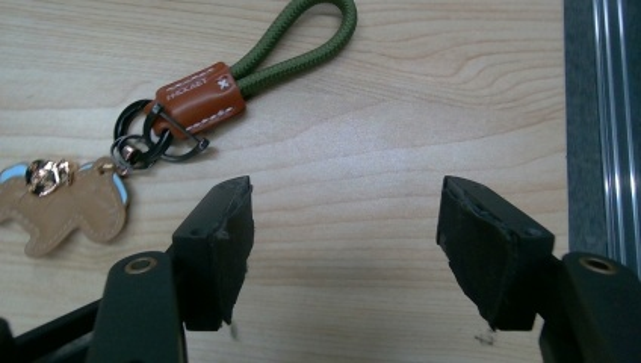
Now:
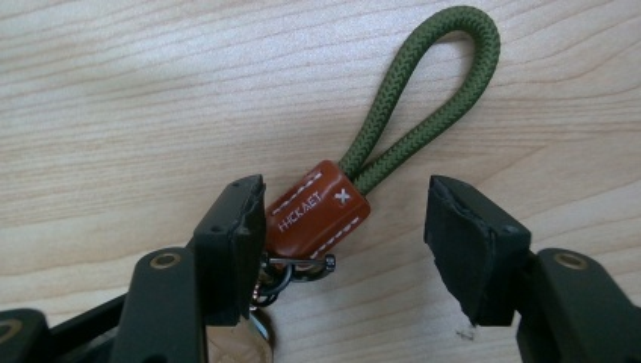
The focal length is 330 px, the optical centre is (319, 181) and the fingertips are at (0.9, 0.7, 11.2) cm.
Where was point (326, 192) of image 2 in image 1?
[211, 78]
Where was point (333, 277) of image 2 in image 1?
[206, 165]
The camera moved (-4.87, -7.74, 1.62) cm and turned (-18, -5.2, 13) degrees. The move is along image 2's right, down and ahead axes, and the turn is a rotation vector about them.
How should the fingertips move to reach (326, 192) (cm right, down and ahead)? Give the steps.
Same point in image 1: (211, 78)
Lens distortion: small
Without the rotation = (211, 78) rotated by (18, 5.2, -13) degrees = (195, -17)
Disparity in y = -17 - 192 = -209 px
Pixels from centre = -17 - 181 = -198 px
Depth = (focal length × move down - pixels from centre × move ahead) / disparity = (330 × (-7.74) - (-198) × 1.62) / (-209) = (-2554.2 - (-320.76)) / (-209) = -2233.44 / (-209) = 10.7 cm
Right of the camera = (x - centre x) × depth / focal length = (326 - 319) × 10.7 / 330 = 0.2 cm
Down from the camera = (y - centre y) × depth / focal length = (192 - 181) × 10.7 / 330 = 0.4 cm
From the fingertips = (right, down, depth) - fingertips = (0.2, 0.4, 10.7) - (0.9, 0.7, 11.2) = (-0.7, -0.3, -0.5) cm
Between the fingers? yes
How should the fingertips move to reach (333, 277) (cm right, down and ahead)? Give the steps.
Same point in image 1: (206, 165)
Lens distortion: small
Without the rotation = (206, 165) rotated by (18, 5.2, -13) degrees = (221, 83)
Disparity in y = 83 - 277 = -194 px
Pixels from centre = 83 - 181 = -98 px
Depth = (focal length × move down - pixels from centre × move ahead) / disparity = (330 × (-7.74) - (-98) × 1.62) / (-194) = (-2554.2 - (-158.76)) / (-194) = -2395.44 / (-194) = 12.3 cm
Right of the camera = (x - centre x) × depth / focal length = (333 - 319) × 12.3 / 330 = 0.5 cm
Down from the camera = (y - centre y) × depth / focal length = (277 - 181) × 12.3 / 330 = 3.6 cm
From the fingertips = (right, down, depth) - fingertips = (0.5, 3.6, 12.3) - (0.9, 0.7, 11.2) = (-0.4, 2.9, 1.1) cm
Between the fingers? no
